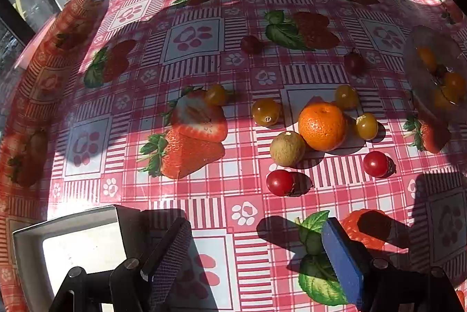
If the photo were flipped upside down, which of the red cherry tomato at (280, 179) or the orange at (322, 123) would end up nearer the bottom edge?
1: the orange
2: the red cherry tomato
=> 1
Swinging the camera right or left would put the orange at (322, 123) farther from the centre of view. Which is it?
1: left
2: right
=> 1
